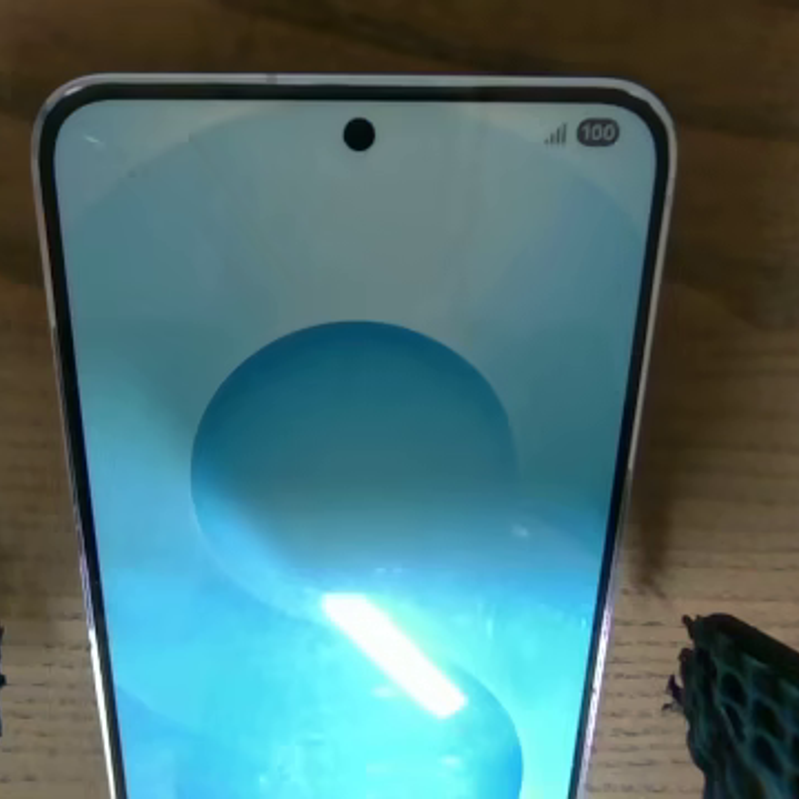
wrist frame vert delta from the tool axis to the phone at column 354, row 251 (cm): up by 5
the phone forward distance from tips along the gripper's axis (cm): 1
